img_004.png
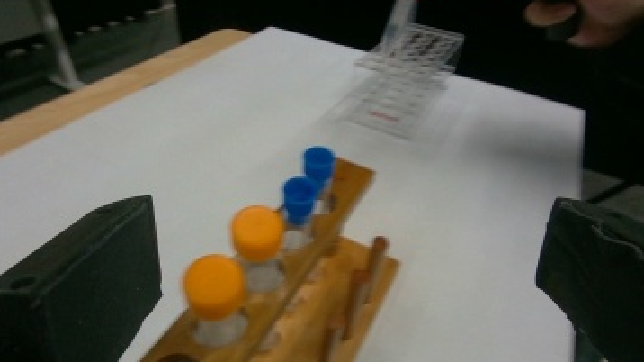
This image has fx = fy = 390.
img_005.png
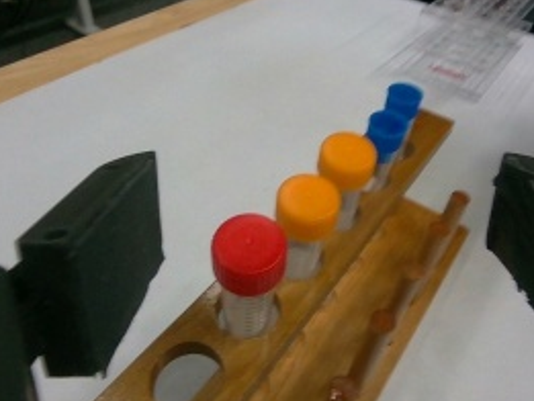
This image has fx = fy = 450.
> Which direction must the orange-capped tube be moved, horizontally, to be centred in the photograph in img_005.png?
Left.
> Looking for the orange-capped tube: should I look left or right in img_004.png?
Left.
